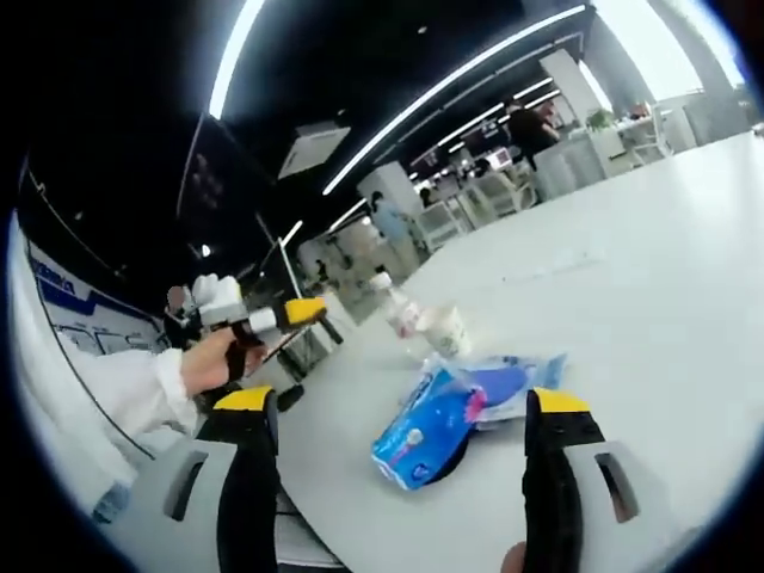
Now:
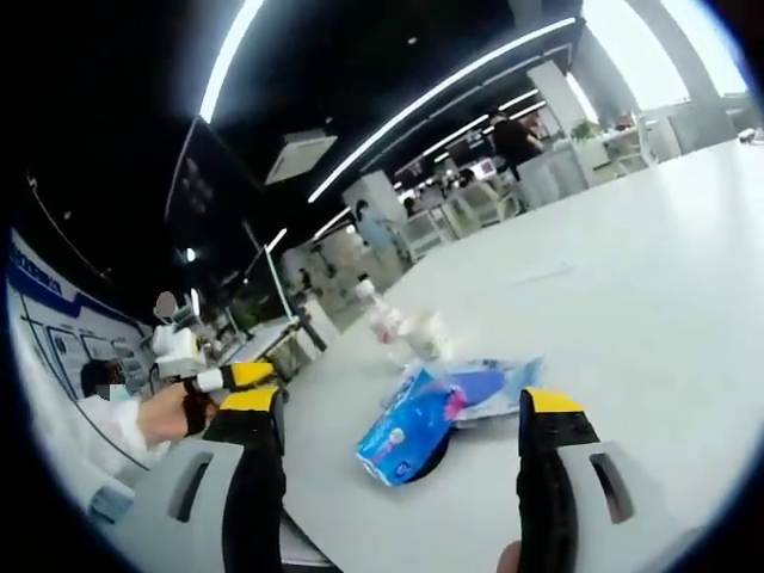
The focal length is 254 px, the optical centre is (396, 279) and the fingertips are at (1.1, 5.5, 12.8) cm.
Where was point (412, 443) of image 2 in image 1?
[430, 444]
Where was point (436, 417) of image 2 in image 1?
[456, 417]
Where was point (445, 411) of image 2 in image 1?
[466, 412]
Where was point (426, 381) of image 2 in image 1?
[446, 380]
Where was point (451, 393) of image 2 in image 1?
[472, 393]
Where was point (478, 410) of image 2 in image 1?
[498, 411]
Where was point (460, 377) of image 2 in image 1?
[480, 375]
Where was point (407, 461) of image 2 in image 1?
[425, 463]
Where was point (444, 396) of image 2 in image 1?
[465, 396]
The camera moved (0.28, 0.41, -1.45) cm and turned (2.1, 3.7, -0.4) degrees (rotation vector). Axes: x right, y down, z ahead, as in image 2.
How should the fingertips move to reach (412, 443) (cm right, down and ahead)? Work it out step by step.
In image 1: (430, 444)
Lens distortion: too large to triangulate
Estimated depth ≈ 23.7 cm
Right of the camera ≈ 1.7 cm
Down from the camera ≈ 18.2 cm
Offset = (right, down, depth) - fingertips = (1.7, 18.2, 23.7) - (1.1, 5.5, 12.8) = (0.6, 12.7, 10.9) cm
Is that point where the fingertips would close? no
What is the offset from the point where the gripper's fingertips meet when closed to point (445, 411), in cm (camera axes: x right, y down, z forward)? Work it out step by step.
In image 1: (466, 412)
Lens distortion: too large to triangulate
Estimated depth ≈ 24.8 cm
Right of the camera ≈ 5.4 cm
Down from the camera ≈ 14.6 cm
Offset = (right, down, depth) - fingertips = (5.4, 14.6, 24.8) - (1.1, 5.5, 12.8) = (4.3, 9.1, 12.0) cm
Is that point where the fingertips would close? no
